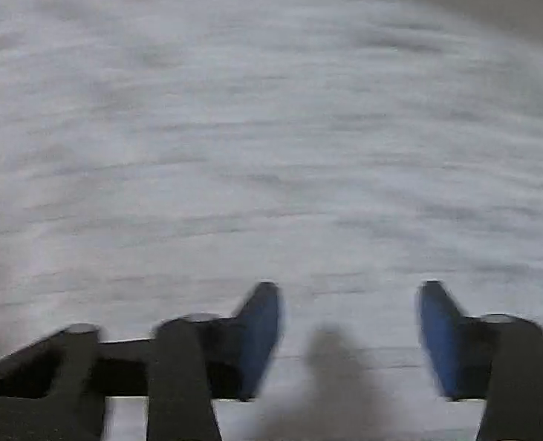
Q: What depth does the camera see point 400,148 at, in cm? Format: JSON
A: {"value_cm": 25.9}
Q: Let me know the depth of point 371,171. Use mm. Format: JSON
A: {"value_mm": 249}
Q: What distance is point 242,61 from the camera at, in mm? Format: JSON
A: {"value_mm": 307}
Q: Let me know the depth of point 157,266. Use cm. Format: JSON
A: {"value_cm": 21.4}
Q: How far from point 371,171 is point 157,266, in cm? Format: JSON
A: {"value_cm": 10.5}
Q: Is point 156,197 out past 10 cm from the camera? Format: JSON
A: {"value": true}
